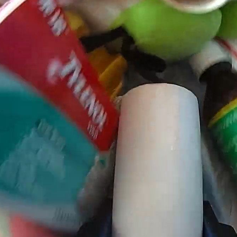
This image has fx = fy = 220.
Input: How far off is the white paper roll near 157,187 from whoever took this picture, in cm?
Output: 9 cm
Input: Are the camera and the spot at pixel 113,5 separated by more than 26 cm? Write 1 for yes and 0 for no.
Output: 0
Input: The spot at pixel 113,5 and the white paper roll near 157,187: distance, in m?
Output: 0.10 m
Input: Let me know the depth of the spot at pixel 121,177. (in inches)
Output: 4 in
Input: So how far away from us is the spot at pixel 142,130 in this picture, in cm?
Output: 10 cm
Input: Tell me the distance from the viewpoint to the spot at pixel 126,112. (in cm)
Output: 12 cm
